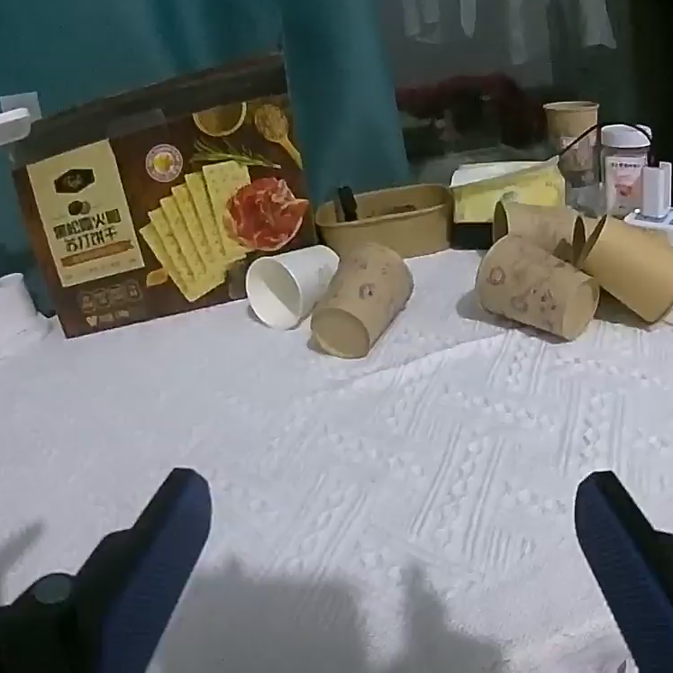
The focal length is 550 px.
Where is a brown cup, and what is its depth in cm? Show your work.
Position in the image: (368, 293)
Edges: (334, 355), (389, 249)
Apparent size = sqrt((389 - 334)**2 + (355 - 249)**2) = 119 px
True size ~ 10.4 cm
Distance from the camera = focal length * true size / apparent size = 550 * 10.4 / 119 = 48.1 cm
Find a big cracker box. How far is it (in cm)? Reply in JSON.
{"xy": [153, 195], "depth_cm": 54.3}
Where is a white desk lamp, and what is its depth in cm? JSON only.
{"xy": [3, 313], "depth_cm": 58.0}
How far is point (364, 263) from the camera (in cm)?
47.5
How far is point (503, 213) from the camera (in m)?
0.573
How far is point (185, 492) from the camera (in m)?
0.102
